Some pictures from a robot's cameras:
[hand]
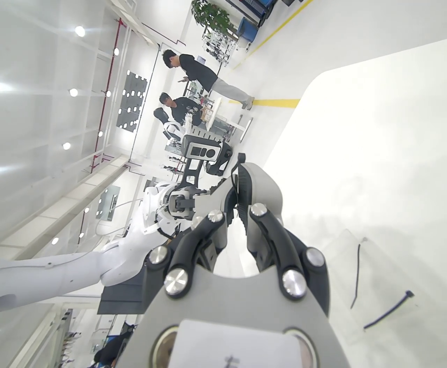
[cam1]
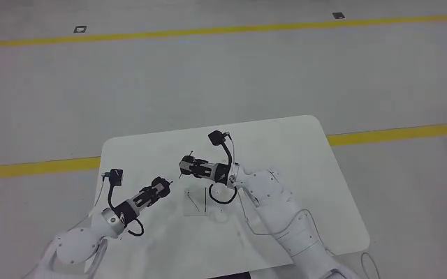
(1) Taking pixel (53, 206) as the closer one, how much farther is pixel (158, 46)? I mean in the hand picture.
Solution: 1.43 m
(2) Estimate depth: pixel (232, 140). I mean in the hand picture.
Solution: 3.23 m
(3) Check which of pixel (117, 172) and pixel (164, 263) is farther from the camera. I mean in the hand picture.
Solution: pixel (117, 172)
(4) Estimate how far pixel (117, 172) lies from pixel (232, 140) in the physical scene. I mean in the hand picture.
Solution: 4.96 m
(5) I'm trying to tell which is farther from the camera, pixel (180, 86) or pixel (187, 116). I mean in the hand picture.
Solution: pixel (180, 86)
